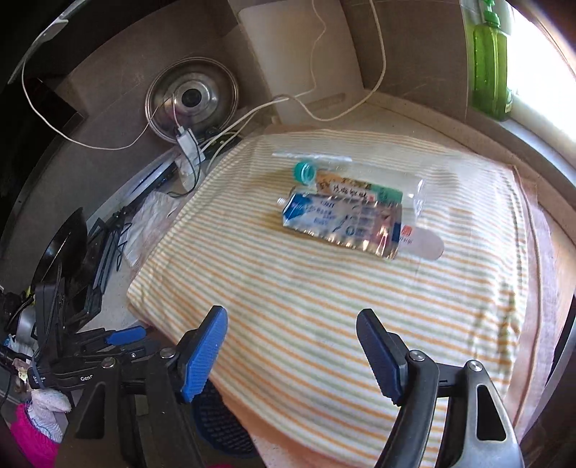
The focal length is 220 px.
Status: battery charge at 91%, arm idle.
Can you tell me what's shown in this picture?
A robot's dark gripper fingers reach over a counter covered with a striped cloth, with a few packaged items lying on it, cables and a metal lid behind, and a green bottle near the window.
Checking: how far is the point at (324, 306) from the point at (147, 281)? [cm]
29.8 cm.
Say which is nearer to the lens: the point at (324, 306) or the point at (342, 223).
The point at (324, 306).
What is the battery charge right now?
The battery charge is at 91%.
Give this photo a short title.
Striped cloth on a counter
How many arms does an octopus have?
An octopus has eight arms.
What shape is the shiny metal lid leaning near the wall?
Round
